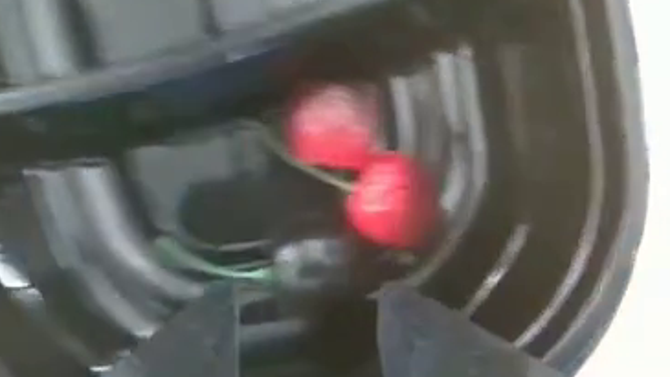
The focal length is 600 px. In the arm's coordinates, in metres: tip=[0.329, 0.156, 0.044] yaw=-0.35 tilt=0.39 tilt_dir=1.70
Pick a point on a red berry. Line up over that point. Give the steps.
Red berry: pixel (391, 206)
Where the gripper would land: (330, 299)
Gap right in the image ≈ 0.014 m
Gap up in the image ≈ 0.020 m
Image right, in the arm's axes = (cos(yaw), sin(yaw)) = (cos(-0.35), sin(-0.35)) = (0.939, -0.343)
Image up, in the arm's axes = (-sin(yaw), cos(yaw)) = (0.343, 0.939)
Move = gap right * image right + gap up * image up = 0.014 * (0.939, -0.343) + 0.020 * (0.343, 0.939) = (0.020, 0.014) m
Goal = tip + move = (0.329, 0.156) + (0.020, 0.014) = (0.349, 0.170) m
Length of the move = sqrt(0.020^2 + 0.014^2) = 0.024 m
Lined up already (within 0.02 m)? 0.024 >= 0.02, so no
